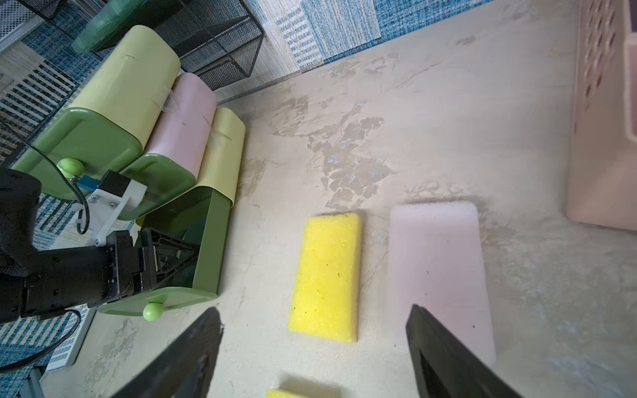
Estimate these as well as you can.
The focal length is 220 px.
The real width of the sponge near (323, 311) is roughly 6.8 cm.
